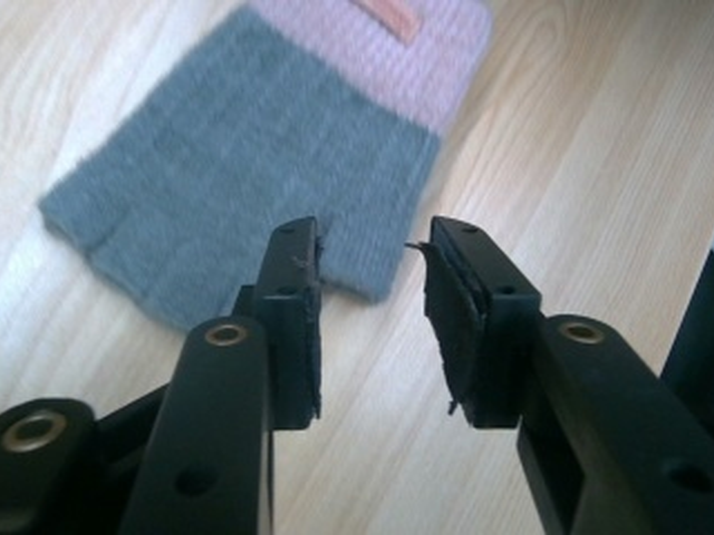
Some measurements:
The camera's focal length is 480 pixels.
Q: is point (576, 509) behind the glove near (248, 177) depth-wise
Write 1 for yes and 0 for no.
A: 0
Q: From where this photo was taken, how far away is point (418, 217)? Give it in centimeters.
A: Roughly 19.5 centimeters from the viewpoint.
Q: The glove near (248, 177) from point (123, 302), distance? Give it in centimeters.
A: Around 6.2 centimeters, point to point.
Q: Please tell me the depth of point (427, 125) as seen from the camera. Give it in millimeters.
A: Estimated at 171 millimeters.
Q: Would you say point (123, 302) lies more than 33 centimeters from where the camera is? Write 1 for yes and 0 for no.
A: 0
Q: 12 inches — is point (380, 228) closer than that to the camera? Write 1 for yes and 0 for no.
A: 1
